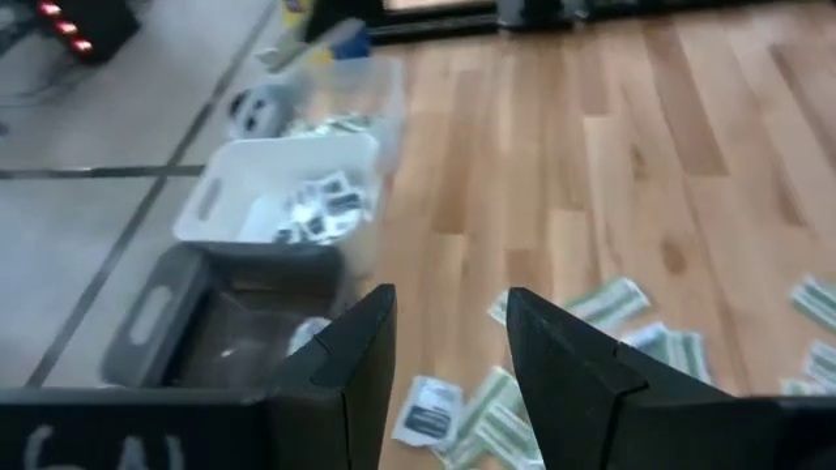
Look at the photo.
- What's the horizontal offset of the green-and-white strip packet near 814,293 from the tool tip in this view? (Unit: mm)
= right: 313
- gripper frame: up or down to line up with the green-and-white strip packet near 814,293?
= down
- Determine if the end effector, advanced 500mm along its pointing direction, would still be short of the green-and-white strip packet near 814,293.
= nope
